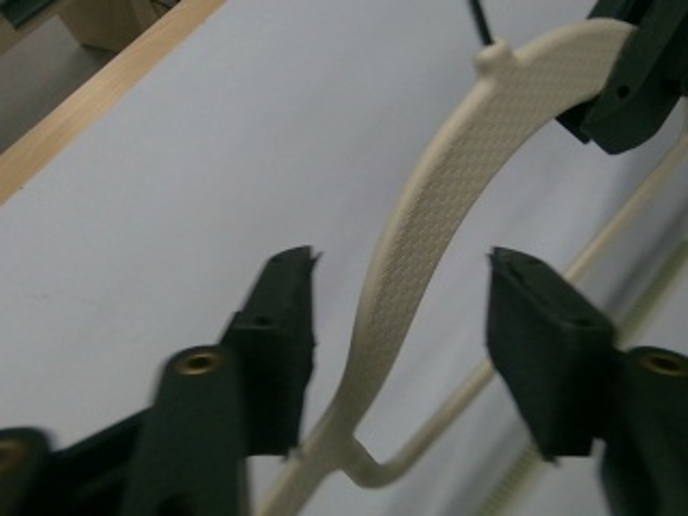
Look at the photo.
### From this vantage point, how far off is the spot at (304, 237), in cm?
approximately 24.2 cm

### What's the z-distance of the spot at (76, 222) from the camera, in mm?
approximately 290 mm

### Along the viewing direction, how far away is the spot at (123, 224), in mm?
approximately 279 mm

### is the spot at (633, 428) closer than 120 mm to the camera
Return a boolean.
true

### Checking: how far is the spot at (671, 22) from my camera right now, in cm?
approximately 10.8 cm

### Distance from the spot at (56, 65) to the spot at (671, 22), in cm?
approximately 208.9 cm

